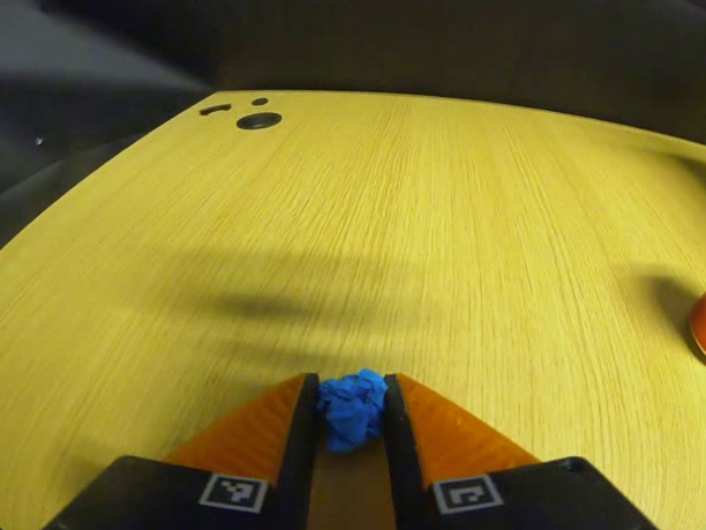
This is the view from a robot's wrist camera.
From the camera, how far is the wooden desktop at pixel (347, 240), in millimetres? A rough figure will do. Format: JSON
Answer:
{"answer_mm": 235}
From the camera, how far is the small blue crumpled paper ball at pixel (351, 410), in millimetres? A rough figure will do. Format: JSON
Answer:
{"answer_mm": 126}
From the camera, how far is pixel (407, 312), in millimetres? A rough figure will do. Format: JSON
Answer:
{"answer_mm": 194}
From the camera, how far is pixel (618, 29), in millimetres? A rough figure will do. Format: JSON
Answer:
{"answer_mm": 256}
